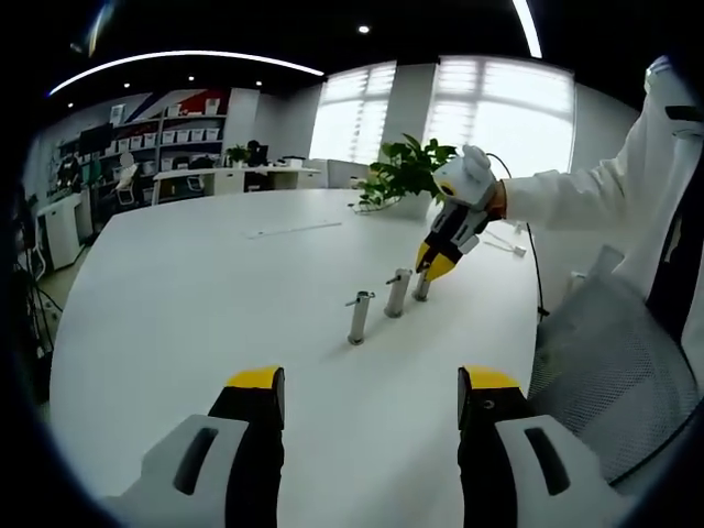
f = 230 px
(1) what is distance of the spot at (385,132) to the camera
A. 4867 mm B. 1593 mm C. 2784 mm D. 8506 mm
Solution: C.
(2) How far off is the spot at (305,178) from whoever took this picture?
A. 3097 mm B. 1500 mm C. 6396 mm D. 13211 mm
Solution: A.
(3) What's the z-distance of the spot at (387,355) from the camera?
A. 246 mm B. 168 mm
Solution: A.
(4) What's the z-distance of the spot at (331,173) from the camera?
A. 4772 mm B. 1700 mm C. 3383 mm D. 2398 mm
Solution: B.
